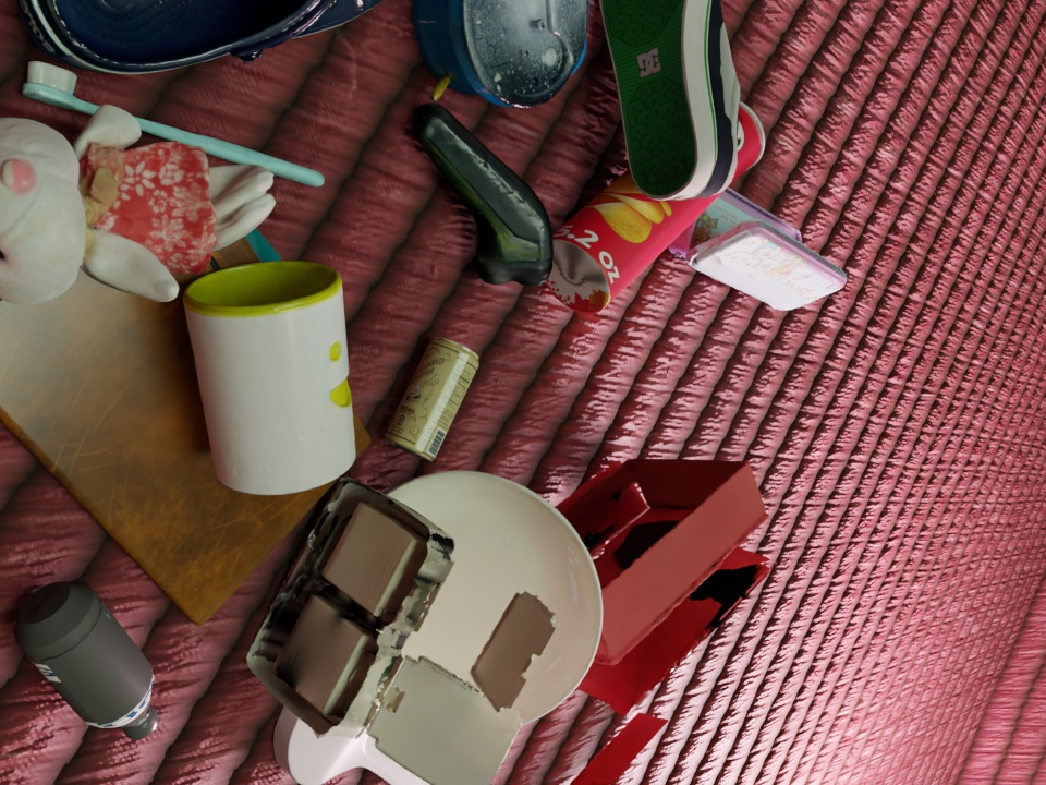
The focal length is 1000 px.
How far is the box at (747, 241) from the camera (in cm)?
93.0
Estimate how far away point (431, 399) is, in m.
0.670
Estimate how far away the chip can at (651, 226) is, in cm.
79.0
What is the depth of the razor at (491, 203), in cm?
67.3
